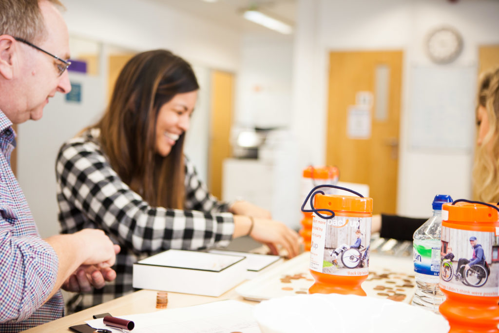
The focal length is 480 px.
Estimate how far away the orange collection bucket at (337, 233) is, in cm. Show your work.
Endpoints: (336, 185), (331, 293)
True size ~ 19.4 cm
Size in the image = sqrt((336 - 331)**2 + (293 - 185)**2) = 108 px
Depth = focal length * true size / size in the image = 480 * 19.4 / 108 = 86.2 cm
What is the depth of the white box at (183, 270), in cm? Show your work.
Endpoints: (133, 266), (245, 278)
True size ~ 26.9 cm
Size in the image = sqrt((245 - 133)**2 + (278 - 266)**2) = 113 px
Depth = focal length * true size / size in the image = 480 * 26.9 / 113 = 114.3 cm
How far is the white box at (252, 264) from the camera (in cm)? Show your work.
Endpoints: (208, 251), (283, 258)
True size ~ 21.4 cm
Size in the image = sqrt((283 - 208)**2 + (258 - 251)**2) = 75 px
Depth = focal length * true size / size in the image = 480 * 21.4 / 75 = 137.0 cm
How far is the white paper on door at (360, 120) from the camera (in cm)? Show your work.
Endpoints: (359, 105), (359, 139)
True size ~ 38.7 cm
Size in the image = 139 - 105 = 34 px
Depth = focal length * true size / size in the image = 480 * 38.7 / 34 = 546.4 cm
